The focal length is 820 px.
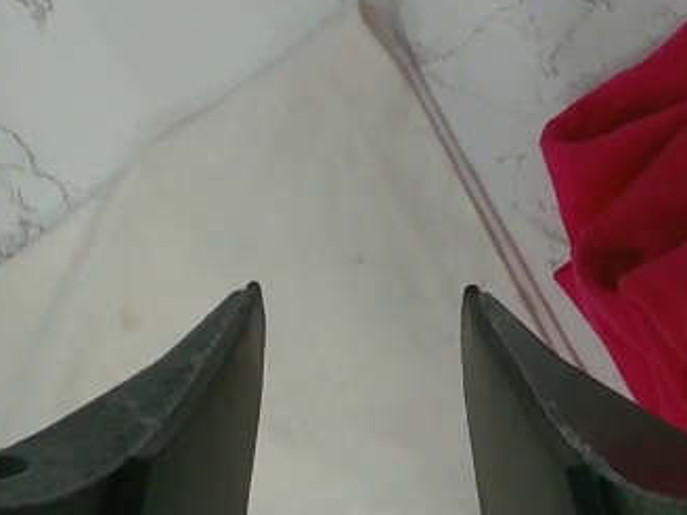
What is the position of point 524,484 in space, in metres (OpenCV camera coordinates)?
(0.020, 0.025, 0.093)

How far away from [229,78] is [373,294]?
0.310ft

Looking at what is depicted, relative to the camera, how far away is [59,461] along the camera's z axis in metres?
0.08

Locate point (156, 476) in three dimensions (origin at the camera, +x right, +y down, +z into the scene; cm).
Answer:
(-1.7, 2.0, 7.8)

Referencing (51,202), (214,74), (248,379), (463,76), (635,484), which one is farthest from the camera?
(51,202)

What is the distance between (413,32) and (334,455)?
0.15 metres

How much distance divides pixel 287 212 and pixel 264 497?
104mm

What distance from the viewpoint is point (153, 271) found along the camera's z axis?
0.32m

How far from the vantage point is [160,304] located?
318 mm

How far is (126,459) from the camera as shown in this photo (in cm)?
8.0

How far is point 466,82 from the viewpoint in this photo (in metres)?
0.26

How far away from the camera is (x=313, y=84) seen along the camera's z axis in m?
0.28

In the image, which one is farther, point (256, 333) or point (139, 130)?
point (139, 130)

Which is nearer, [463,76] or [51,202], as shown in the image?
[463,76]

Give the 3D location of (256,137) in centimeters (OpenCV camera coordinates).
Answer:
(-3.1, -4.3, 29.1)

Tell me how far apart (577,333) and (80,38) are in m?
0.22

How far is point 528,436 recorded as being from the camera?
3.54 inches

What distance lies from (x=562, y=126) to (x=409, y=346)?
0.292 feet

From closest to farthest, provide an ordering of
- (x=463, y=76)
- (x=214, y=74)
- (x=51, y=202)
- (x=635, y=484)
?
(x=635, y=484) → (x=463, y=76) → (x=214, y=74) → (x=51, y=202)

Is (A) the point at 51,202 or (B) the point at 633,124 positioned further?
(A) the point at 51,202

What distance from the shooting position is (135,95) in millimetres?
314

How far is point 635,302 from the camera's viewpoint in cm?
18.4

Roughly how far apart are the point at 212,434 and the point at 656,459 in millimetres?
52
